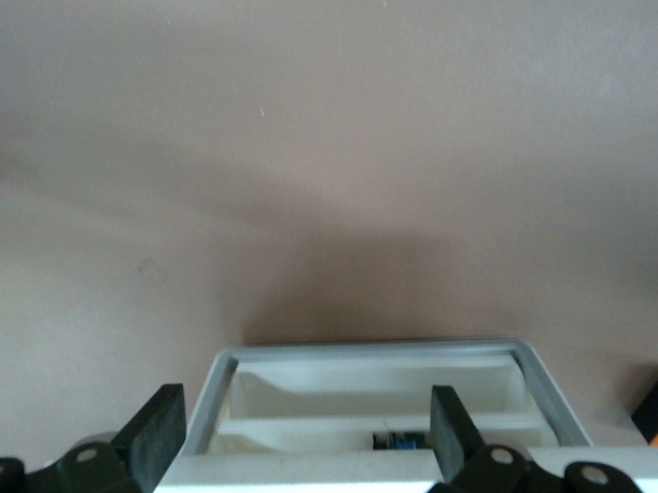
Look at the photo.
Operator: From the camera's point of view, which is nearer: the surface at (444,484) or the surface at (297,393)?
Robot: surface at (444,484)
Operator: Is the surface at (598,465) farther from the camera than the surface at (378,258)?
Robot: no
Operator: Work out how far the surface at (559,20) is from the camera's viewpoint. Measure in millimetres. Just the number.
Robot: 264
Operator: Compute the depth of the surface at (437,36) in camera coordinates. Measure in millimetres. Just the number.
Robot: 274
Operator: So how far is the surface at (598,465) from the surface at (297,393)? Measure in millimetres. Just the number.
Robot: 309
